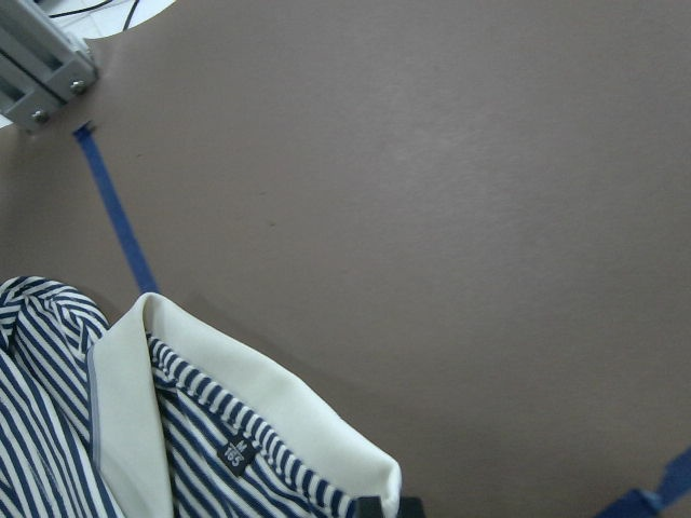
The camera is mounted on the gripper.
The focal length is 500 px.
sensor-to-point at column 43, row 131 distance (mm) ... 348
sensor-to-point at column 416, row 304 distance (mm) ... 218
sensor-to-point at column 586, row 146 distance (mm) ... 221
